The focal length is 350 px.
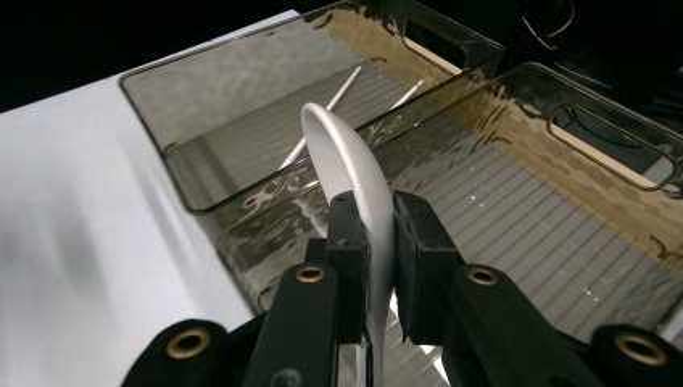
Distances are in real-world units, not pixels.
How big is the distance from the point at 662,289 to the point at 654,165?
0.262ft

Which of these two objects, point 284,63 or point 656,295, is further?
point 284,63

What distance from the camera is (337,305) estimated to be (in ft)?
0.201

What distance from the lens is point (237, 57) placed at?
304 mm

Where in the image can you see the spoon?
(345, 158)

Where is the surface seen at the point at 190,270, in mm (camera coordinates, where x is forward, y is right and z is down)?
(248, -107, 54)

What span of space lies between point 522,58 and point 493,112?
1247 millimetres

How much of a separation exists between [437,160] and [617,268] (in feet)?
0.468

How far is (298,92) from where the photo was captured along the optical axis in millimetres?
362

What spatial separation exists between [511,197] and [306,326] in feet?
0.861

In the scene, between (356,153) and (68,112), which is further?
(68,112)

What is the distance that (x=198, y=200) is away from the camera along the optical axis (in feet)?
0.934

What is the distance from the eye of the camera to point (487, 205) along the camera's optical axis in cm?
27.2

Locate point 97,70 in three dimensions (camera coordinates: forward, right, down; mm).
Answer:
(486, -341, -173)

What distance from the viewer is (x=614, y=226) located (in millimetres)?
257

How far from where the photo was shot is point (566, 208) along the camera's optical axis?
26.8cm

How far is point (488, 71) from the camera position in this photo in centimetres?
26.7
